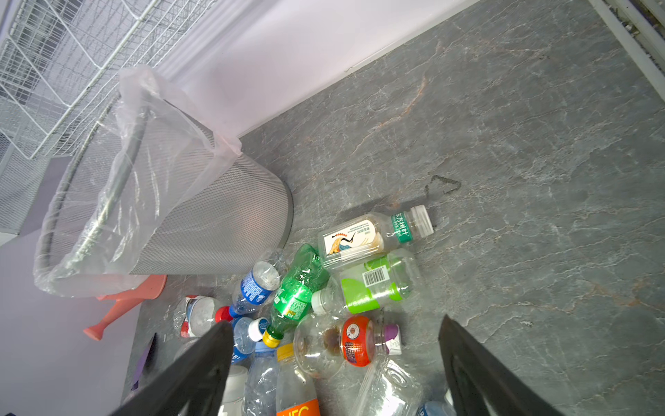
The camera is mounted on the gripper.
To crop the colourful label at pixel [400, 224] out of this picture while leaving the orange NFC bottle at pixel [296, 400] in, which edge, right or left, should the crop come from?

Right.

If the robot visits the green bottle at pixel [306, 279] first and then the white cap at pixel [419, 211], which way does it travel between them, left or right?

Right.

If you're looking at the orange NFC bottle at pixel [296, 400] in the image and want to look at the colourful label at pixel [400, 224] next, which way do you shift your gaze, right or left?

Right.

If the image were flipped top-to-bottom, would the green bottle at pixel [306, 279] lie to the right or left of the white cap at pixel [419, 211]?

Left.

